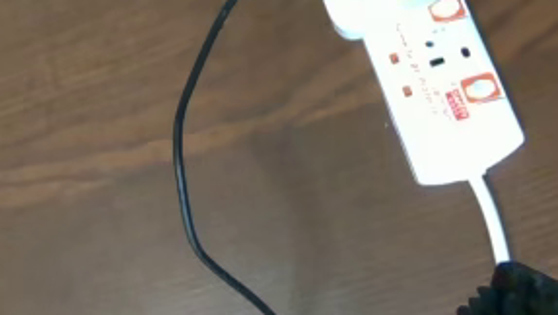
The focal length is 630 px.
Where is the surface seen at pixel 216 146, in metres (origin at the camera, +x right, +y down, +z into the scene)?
(-0.046, -0.008, 0.454)

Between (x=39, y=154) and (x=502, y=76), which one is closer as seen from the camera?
(x=502, y=76)

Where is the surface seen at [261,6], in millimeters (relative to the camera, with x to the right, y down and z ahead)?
(-14, -109, 459)

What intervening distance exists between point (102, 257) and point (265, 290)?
0.399ft

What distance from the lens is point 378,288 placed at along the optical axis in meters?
0.432

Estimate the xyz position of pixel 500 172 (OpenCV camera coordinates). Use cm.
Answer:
(13.3, 0.8, 43.1)

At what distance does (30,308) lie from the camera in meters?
0.463

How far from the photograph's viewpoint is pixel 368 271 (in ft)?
1.424

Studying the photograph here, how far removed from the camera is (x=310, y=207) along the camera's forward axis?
1.451 feet

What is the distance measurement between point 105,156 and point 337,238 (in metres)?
0.176

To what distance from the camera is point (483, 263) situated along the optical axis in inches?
16.78

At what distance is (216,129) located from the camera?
0.456m

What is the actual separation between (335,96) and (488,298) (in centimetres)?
35.2

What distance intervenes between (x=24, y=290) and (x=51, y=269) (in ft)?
0.094

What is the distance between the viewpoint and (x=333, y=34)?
45.1cm

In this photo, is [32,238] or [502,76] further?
[32,238]

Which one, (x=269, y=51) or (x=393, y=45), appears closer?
(x=393, y=45)

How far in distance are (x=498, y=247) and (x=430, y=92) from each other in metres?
0.100

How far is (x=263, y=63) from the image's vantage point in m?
0.456

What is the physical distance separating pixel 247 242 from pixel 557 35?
0.776ft

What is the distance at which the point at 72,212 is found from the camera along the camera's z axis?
0.465 m
